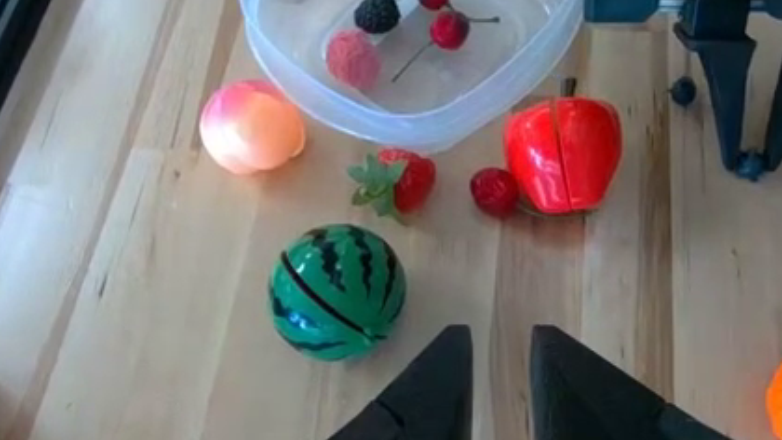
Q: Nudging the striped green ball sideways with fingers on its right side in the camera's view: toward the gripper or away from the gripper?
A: away from the gripper
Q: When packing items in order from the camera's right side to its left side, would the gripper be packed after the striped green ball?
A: no
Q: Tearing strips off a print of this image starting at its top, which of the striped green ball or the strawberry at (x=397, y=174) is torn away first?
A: the strawberry
